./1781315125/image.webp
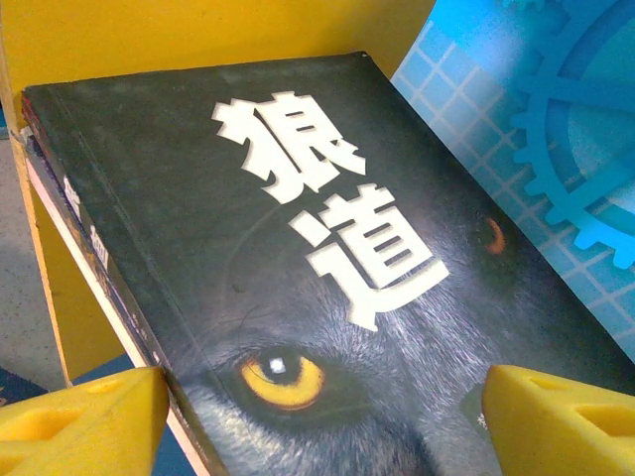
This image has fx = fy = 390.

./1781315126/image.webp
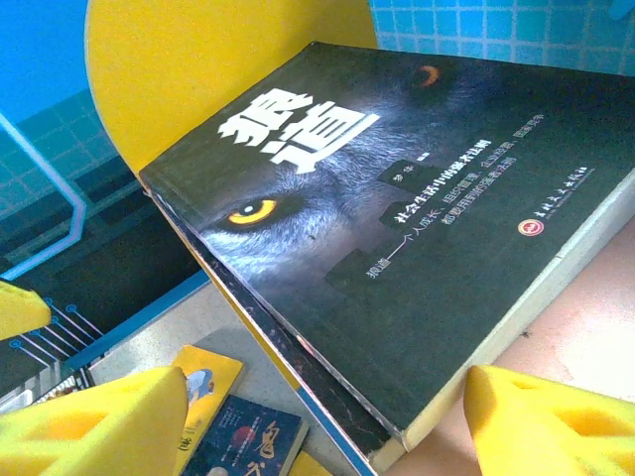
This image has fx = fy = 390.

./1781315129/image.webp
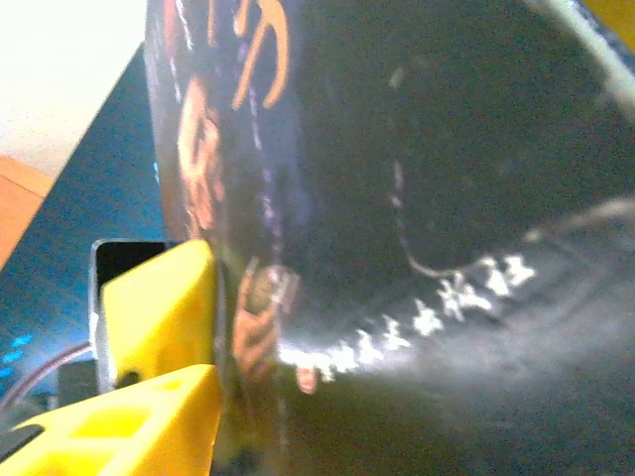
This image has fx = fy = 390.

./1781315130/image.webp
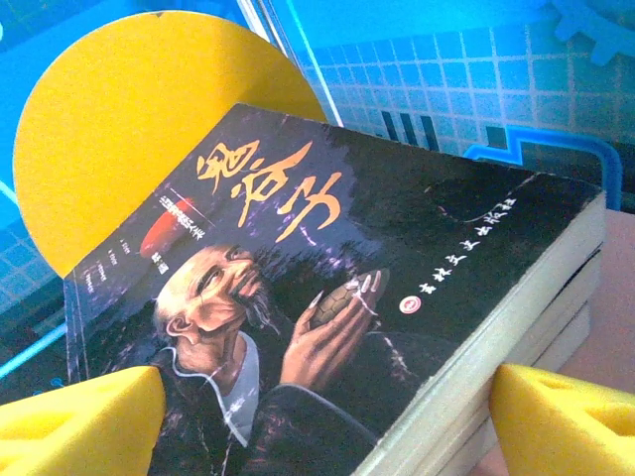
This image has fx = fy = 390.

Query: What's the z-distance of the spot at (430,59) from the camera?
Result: 0.458 metres
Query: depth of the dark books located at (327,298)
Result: 0.118 metres
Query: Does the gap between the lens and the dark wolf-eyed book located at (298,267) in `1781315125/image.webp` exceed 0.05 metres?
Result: yes
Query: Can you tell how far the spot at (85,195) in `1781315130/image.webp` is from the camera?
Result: 0.215 metres
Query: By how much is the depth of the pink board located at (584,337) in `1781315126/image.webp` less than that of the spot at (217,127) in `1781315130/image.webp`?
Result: 0.135 metres
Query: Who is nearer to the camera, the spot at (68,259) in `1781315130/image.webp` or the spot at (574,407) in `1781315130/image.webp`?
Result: the spot at (574,407) in `1781315130/image.webp`
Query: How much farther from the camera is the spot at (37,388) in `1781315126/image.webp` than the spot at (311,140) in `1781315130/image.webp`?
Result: 0.550 metres
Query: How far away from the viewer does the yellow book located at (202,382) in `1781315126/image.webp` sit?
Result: 0.617 metres
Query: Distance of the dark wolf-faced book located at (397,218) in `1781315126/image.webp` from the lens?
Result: 0.124 metres
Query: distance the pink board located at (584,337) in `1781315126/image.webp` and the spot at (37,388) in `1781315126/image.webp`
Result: 0.910 metres
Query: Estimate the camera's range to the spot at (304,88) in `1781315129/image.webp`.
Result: 0.067 metres
